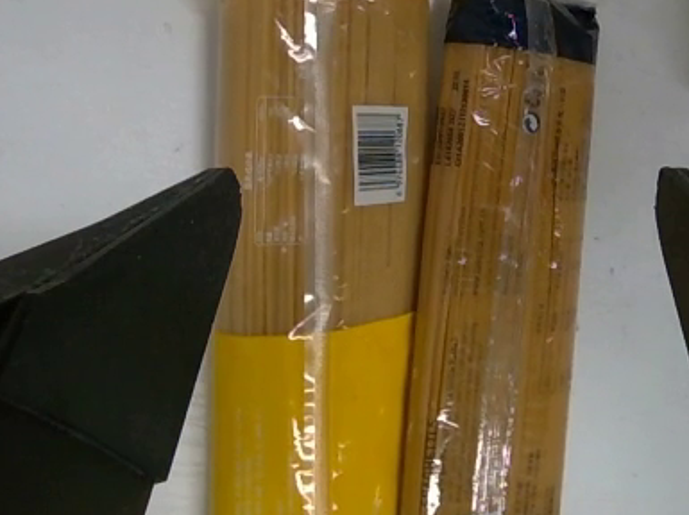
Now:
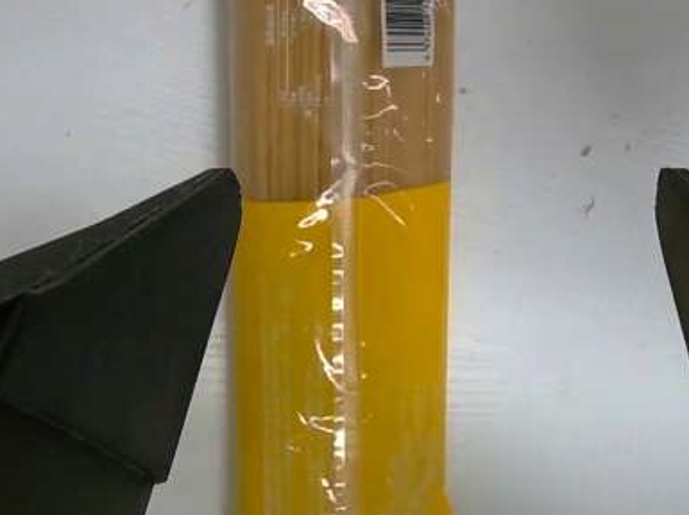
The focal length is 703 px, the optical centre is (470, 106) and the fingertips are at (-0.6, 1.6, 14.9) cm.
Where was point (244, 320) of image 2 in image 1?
[219, 451]
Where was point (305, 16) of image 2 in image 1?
[280, 162]
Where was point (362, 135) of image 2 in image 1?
[334, 270]
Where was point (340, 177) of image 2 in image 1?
[313, 311]
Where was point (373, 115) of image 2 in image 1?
[345, 251]
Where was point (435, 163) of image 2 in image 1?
[404, 295]
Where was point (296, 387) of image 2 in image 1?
out of view
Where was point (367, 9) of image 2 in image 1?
[340, 152]
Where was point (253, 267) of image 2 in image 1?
[229, 400]
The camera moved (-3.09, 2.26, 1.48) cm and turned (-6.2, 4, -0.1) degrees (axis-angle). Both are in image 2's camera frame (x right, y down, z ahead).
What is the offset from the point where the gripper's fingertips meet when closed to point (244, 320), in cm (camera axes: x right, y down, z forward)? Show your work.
Match in image 1: (219, 451)
Lens distortion: small
With the camera's turn undone = (219, 451) rotated by (6.2, -4, 0.1) degrees = (175, 368)
Shift in x = 175 - 244 = -69 px
Pixels from centre = 175 - 470 = -295 px
Depth = (focal length * move right - pixels from centre * move ahead) / shift = (703 * (-3.09) - (-295) * 1.48) / (-69) = (-2172.27 - (-436.6)) / (-69) = -1735.67 / (-69) = 25.2 cm
Right of the camera = (x - centre x) * depth / focal length = (244 - 470) * 25.2 / 703 = -8.1 cm
Down from the camera = (y - centre y) * depth / focal length = (320 - 106) * 25.2 / 703 = 7.7 cm
Offset = (right, down, depth) - fingertips = (-8.1, 7.7, 25.2) - (-0.6, 1.6, 14.9) = (-7.5, 6.1, 10.3) cm
Between the fingers? no
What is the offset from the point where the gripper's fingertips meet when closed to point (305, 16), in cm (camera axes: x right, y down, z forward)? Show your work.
Match in image 1: (280, 162)
Lens distortion: small
With the camera's turn undone = (280, 162) rotated by (6.2, -4, 0.1) degrees = (227, 86)
Shift in x = 227 - 305 = -78 px
Pixels from centre = 227 - 470 = -243 px
Depth = (focal length * move right - pixels from centre * move ahead) / shift = (703 * (-3.09) - (-243) * 1.48) / (-78) = (-2172.27 - (-359.64)) / (-78) = -1812.63 / (-78) = 23.2 cm
Right of the camera = (x - centre x) * depth / focal length = (305 - 470) * 23.2 / 703 = -5.4 cm
Down from the camera = (y - centre y) * depth / focal length = (16 - 106) * 23.2 / 703 = -3.0 cm
Offset = (right, down, depth) - fingertips = (-5.4, -3.0, 23.2) - (-0.6, 1.6, 14.9) = (-4.8, -4.6, 8.3) cm
Between the fingers? no
